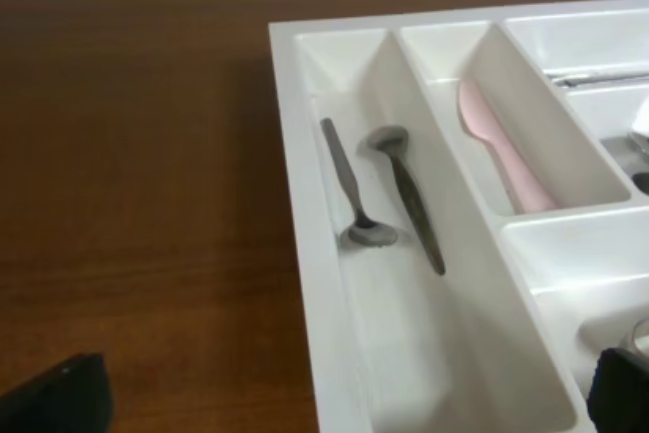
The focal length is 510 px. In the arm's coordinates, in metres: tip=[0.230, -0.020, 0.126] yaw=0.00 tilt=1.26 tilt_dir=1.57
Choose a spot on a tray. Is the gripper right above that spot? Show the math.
Tray: at (452, 355)
Where the gripper would land: below the picture
Error right in the picture ≈ 0.051 m
Error up in the picture ≈ 0.081 m
Picture right, in the arm's axes = (cos(yaw), sin(yaw)) = (cos(0.00), sin(0.00)) = (1.000, 0.000)
Picture up, in the arm's axes = (-sin(yaw), cos(yaw)) = (0.000, 1.000)
Move = error right × picture right + error up × picture up = 0.051 × (1.000, 0.000) + 0.081 × (0.000, 1.000) = (0.051, 0.081) m
Target = tip + move = (0.230, -0.020) + (0.051, 0.081) = (0.281, 0.061) m
Length of the move = √(0.051² + 0.081²) = 0.096 m
Lined up (within 0.02 m)? 0.096 ≥ 0.02, so no
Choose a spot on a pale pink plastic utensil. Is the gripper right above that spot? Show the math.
Pale pink plastic utensil: at (530, 196)
Where the gripper would land: below the picture
Error right in the picture ≈ 0.113 m
Error up in the picture ≈ 0.189 m
Picture right, in the arm's axes = (cos(yaw), sin(yaw)) = (cos(0.00), sin(0.00)) = (1.000, 0.000)
Picture up, in the arm's axes = (-sin(yaw), cos(yaw)) = (0.000, 1.000)
Move = error right × picture right + error up × picture up = 0.113 × (1.000, 0.000) + 0.189 × (0.000, 1.000) = (0.113, 0.189) m
Target = tip + move = (0.230, -0.020) + (0.113, 0.189) = (0.343, 0.169) m
Length of the move = √(0.113² + 0.189²) = 0.220 m
Lined up (within 0.02 m)? 0.220 ≥ 0.02, so no
